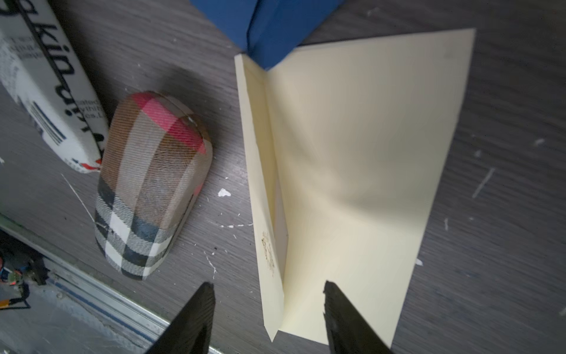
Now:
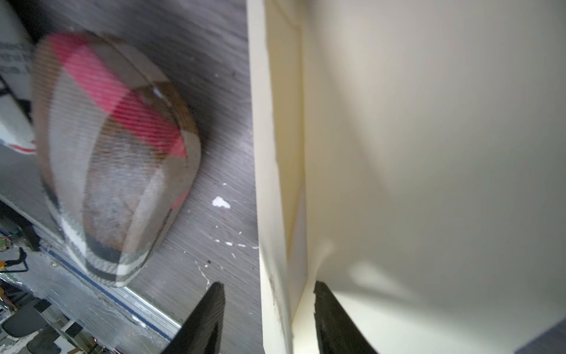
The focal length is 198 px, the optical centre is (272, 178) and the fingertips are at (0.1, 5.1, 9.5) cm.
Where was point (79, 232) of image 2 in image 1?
[127, 219]
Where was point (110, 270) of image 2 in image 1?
[145, 251]
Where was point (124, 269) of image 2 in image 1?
[156, 248]
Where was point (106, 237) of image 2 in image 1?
[150, 215]
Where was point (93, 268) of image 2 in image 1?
[130, 253]
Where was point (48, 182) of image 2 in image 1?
[110, 183]
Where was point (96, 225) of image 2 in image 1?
[145, 207]
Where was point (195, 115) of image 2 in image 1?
[208, 132]
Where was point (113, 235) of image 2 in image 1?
[156, 213]
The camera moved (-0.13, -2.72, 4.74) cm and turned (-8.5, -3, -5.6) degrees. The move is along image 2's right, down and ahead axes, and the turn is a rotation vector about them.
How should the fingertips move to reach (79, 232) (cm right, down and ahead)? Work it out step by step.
Match in image 1: (127, 219)
Lens distortion: small
With the camera's turn undone = (127, 219) rotated by (8.5, 3, 5.6) degrees = (142, 175)
Shift in x = 142 - 79 = 63 px
Pixels from centre = 142 - 272 = -130 px
Depth = (focal length * move right - pixels from centre * move ahead) / shift = (198 * (-0.13) - (-130) * 4.74) / 63 = (-25.74 - (-616.2)) / 63 = 590.46 / 63 = 9.4 cm
Right of the camera: about -9.2 cm
Down from the camera: about 2.4 cm
From the fingertips = (right, down, depth) - fingertips = (-9.2, 2.4, 9.4) - (0.1, 5.1, 9.5) = (-9.3, -2.7, -0.1) cm
Between the fingers? no
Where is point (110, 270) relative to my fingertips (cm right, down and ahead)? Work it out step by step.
Match in image 1: (145, 251)
Lens distortion: small
With the camera's turn undone = (145, 251) rotated by (8.5, 3, 5.6) degrees = (159, 206)
Shift in y = 206 - 270 = -64 px
Pixels from centre = 206 - 178 = 28 px
Depth = (focal length * move down - pixels from centre * move ahead) / shift = (198 * (-2.72) - 28 * 4.74) / (-64) = (-538.56 - 132.72) / (-64) = -671.28 / (-64) = 10.5 cm
Right of the camera: about -8.6 cm
Down from the camera: about 4.6 cm
From the fingertips = (right, down, depth) - fingertips = (-8.6, 4.6, 10.5) - (0.1, 5.1, 9.5) = (-8.7, -0.5, 1.0) cm
Between the fingers? no
